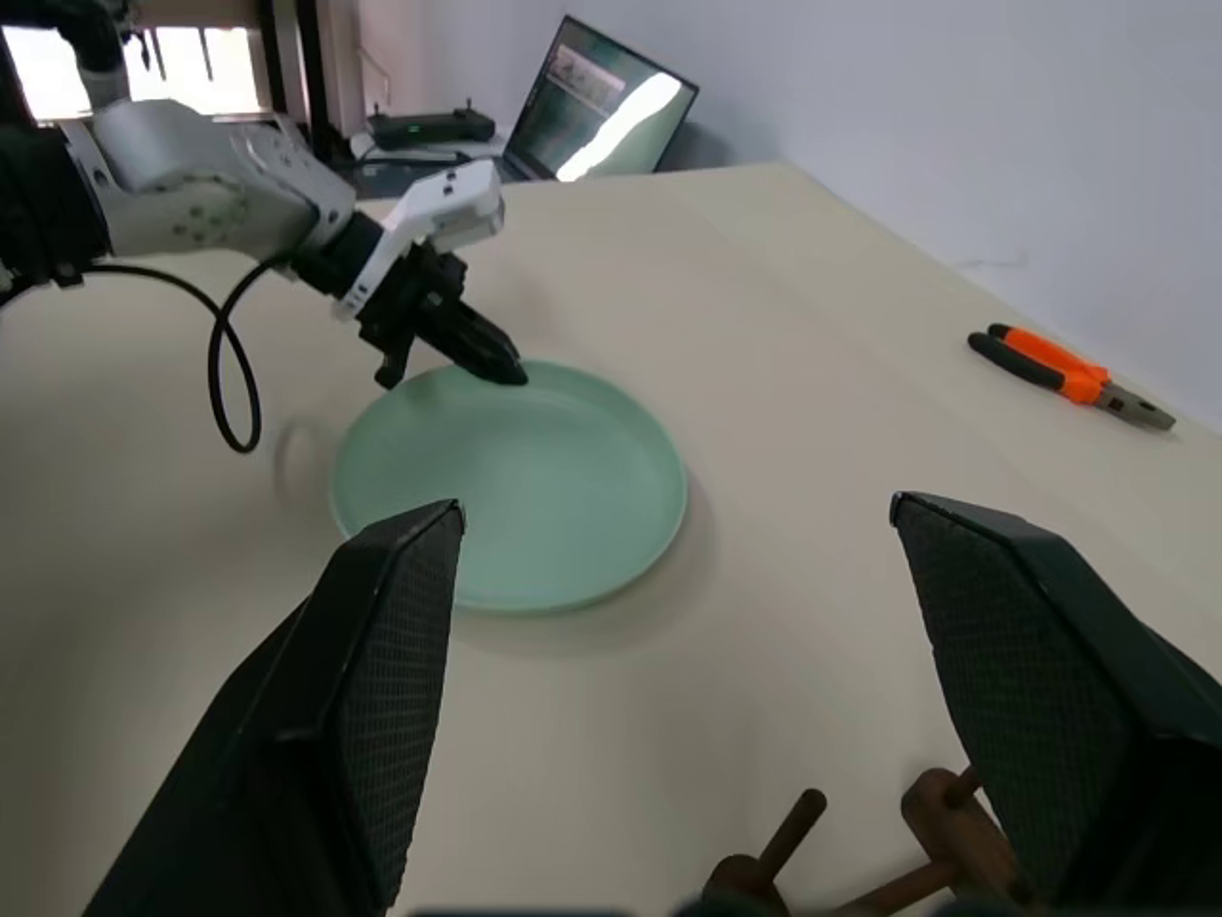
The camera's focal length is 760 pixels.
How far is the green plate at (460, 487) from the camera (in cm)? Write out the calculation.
Real size ≈ 18.9 cm
Opposite edges: (333, 487), (686, 487)
Size in the image = 686 - 333 = 353 px
Depth = focal length × real size / size in the image = 760 × 18.9 / 353 = 40.7 cm
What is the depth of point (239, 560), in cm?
36.5
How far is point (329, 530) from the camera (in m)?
0.385
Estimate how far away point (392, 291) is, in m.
0.406
